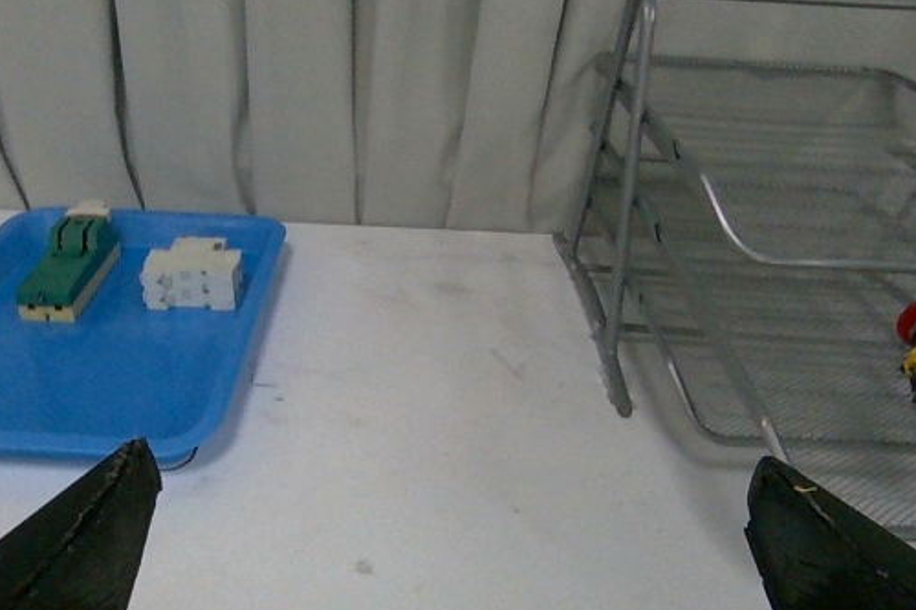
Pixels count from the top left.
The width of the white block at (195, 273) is 8 centimetres.
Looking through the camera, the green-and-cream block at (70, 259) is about 63 centimetres away.
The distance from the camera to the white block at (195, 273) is 59 centimetres.
